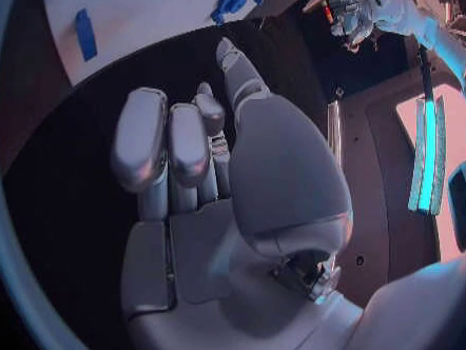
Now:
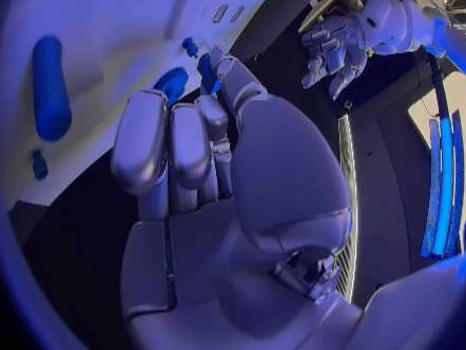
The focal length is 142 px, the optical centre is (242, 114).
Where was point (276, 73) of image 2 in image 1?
[278, 45]
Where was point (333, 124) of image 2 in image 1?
[323, 108]
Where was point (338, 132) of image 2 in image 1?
[327, 116]
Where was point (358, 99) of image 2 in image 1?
[350, 89]
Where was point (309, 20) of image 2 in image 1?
[314, 2]
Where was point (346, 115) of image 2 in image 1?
[336, 102]
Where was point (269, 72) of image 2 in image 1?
[271, 42]
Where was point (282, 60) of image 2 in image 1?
[283, 35]
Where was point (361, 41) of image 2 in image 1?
[369, 12]
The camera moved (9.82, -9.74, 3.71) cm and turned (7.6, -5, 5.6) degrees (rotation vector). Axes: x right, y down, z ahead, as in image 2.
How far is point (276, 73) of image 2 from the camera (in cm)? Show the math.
Match in image 1: (278, 45)
Lens distortion: too large to triangulate
Estimated depth ≈ 136.2 cm
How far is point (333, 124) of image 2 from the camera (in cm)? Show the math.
Match in image 1: (323, 108)
Lens distortion: too large to triangulate
Estimated depth ≈ 210.0 cm
